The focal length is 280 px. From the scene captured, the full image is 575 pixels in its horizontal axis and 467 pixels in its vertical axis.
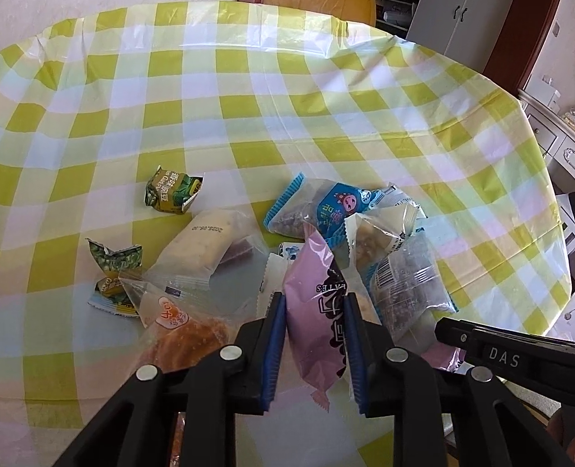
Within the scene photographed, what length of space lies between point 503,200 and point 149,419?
0.485 m

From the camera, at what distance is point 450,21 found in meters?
1.337

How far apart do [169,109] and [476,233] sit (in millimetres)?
448

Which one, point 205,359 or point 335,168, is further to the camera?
point 335,168

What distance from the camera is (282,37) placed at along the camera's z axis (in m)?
0.425

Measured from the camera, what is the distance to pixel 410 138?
0.400 meters

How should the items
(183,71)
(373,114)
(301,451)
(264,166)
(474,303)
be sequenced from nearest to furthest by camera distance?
(301,451)
(474,303)
(264,166)
(183,71)
(373,114)

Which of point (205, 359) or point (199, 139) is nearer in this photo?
point (205, 359)

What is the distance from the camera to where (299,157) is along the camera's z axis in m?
0.328

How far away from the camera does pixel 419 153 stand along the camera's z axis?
38.4 centimetres

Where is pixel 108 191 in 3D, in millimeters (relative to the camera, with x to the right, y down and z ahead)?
(-187, -43, 244)

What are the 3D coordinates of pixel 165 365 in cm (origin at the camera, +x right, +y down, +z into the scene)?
(-5.9, 6.1, 11.2)

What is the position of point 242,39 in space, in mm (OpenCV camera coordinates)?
(-88, -341, 403)

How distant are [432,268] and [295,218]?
116 millimetres

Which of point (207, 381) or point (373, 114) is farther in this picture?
point (373, 114)

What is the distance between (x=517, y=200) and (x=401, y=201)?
0.863 ft

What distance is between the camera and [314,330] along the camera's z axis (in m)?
0.115

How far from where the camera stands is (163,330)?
11.9 cm

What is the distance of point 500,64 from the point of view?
1.025m

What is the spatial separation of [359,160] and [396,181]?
0.056 metres

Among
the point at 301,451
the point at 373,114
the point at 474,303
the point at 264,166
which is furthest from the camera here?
the point at 373,114

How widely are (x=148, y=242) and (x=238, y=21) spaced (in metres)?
0.421

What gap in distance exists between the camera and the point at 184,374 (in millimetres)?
76
